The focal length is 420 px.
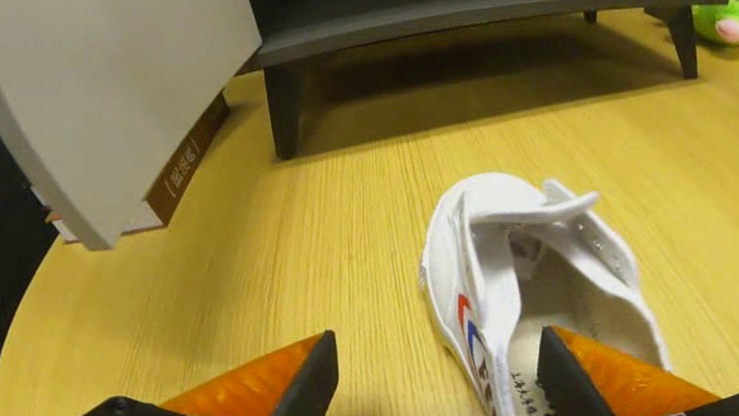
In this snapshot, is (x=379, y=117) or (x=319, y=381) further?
(x=379, y=117)

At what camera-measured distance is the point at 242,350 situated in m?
0.238

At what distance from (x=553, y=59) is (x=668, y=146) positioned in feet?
0.726

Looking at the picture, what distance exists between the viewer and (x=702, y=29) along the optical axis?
0.352 m

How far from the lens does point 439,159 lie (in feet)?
1.088

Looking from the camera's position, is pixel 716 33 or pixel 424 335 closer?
pixel 424 335

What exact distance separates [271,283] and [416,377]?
0.419ft

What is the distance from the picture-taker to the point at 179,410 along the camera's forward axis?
9.6cm

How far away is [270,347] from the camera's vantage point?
235 mm

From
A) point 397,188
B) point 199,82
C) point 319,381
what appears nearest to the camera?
point 319,381

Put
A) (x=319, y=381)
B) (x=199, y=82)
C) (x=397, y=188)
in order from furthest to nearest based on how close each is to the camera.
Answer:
(x=397, y=188), (x=199, y=82), (x=319, y=381)

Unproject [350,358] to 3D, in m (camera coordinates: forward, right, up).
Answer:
(0.218, -0.014, -0.097)

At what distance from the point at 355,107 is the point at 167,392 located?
0.369 metres

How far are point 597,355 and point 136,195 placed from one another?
0.189 metres

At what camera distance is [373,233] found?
0.289 meters

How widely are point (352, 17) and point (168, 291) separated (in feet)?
1.005

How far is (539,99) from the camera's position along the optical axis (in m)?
0.361

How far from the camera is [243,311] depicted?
0.264 metres

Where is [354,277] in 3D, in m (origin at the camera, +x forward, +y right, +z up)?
(0.263, -0.011, -0.052)

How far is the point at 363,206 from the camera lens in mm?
314

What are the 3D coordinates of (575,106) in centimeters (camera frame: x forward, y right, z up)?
(33.6, 19.2, 10.7)

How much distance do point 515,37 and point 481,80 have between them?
0.154 m

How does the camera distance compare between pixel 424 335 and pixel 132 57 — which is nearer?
pixel 132 57
